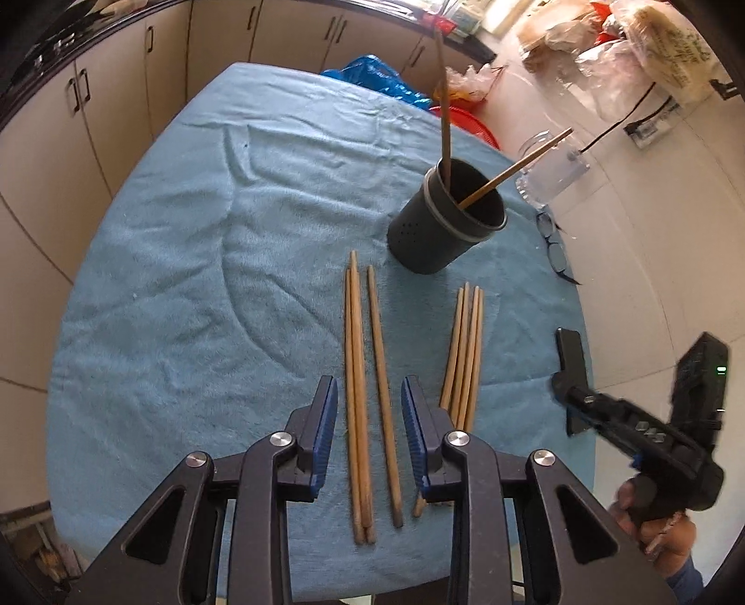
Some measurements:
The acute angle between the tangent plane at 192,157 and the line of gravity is 90 deg.
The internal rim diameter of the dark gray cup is 7 centimetres.
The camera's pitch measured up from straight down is 32 deg.
